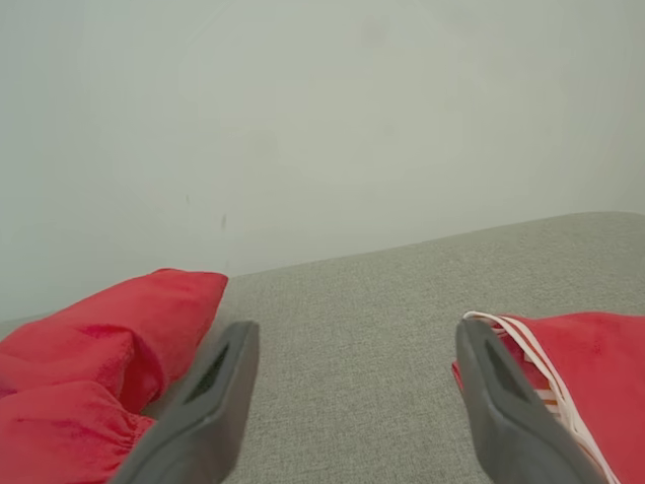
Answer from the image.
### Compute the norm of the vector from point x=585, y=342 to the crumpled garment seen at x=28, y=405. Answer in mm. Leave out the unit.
254

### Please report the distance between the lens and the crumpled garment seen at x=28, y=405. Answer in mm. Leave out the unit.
206

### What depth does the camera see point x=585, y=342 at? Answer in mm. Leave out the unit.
238

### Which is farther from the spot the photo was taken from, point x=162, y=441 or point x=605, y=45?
point x=605, y=45

